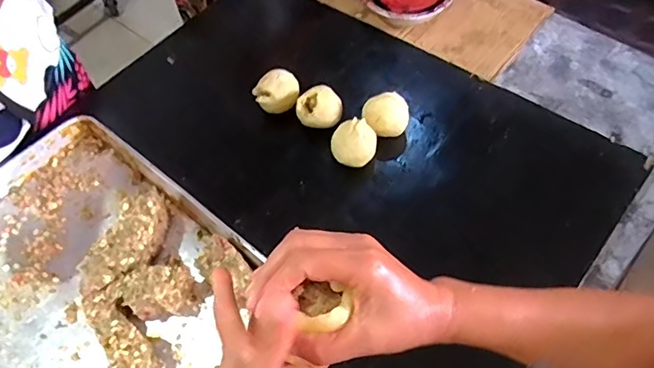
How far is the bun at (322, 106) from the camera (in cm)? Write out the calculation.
Edge pixels: (295, 107), (343, 107)
Real size ≈ 8.3 cm
Size in the image = 343 - 295 = 48 px
Focal length ≈ 490 px
Distance = focal length * real size / size in the image = 490 * 8.3 / 48 = 84.7 cm
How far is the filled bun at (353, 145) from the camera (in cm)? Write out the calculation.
Edge pixels: (353, 117), (353, 168)
Real size ≈ 8.4 cm
Size in the image = 168 - 117 = 51 px
Distance = focal length * real size / size in the image = 490 * 8.4 / 51 = 80.7 cm
